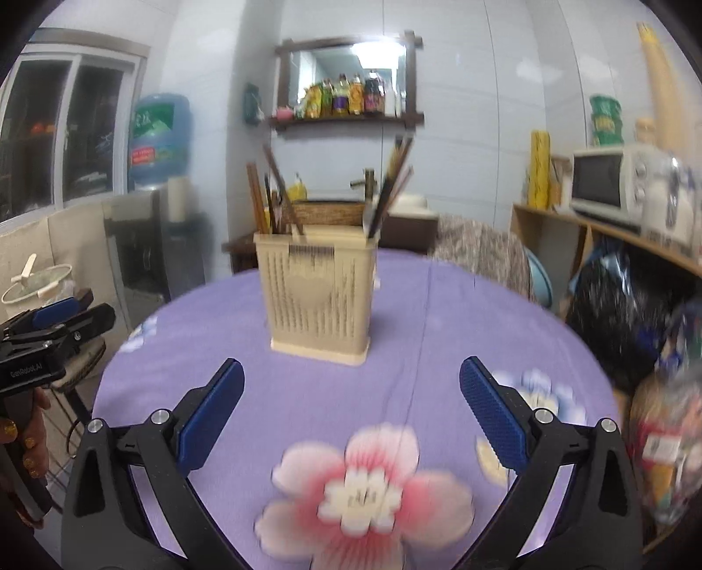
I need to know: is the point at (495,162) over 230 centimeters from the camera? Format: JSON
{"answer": false}
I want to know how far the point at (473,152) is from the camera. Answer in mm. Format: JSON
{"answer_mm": 1124}
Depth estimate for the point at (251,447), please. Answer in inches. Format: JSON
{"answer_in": 8.0}
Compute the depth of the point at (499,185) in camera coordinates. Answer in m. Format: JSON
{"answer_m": 1.153}
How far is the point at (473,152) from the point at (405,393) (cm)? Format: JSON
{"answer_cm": 126.3}
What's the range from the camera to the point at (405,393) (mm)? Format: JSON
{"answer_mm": 281}
